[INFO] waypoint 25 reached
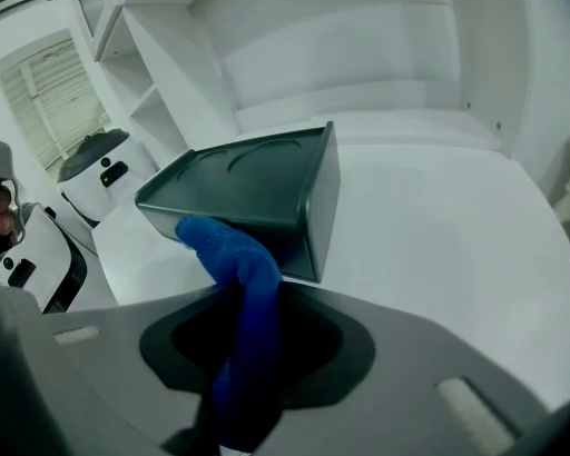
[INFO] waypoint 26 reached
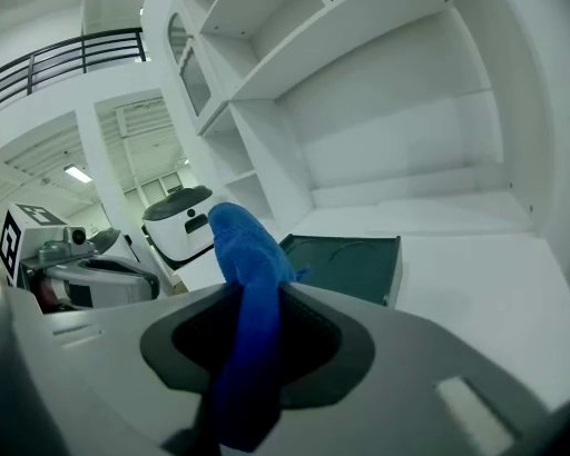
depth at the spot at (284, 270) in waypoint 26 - 11.5 centimeters
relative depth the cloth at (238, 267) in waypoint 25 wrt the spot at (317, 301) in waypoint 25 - 2.4 centimeters
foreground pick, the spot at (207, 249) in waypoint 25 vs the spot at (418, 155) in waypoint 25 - the spot at (207, 249) in waypoint 25
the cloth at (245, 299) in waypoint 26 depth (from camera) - 10.1 centimeters
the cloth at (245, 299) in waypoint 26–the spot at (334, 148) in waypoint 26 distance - 62.9 centimeters
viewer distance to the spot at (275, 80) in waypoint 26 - 40.9 centimeters
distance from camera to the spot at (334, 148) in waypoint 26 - 58.4 centimeters
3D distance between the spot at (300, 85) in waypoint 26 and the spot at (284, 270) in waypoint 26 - 68.5 centimeters
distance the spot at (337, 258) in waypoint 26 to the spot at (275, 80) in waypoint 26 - 53.9 centimeters
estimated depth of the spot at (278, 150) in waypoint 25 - 16.2 centimeters
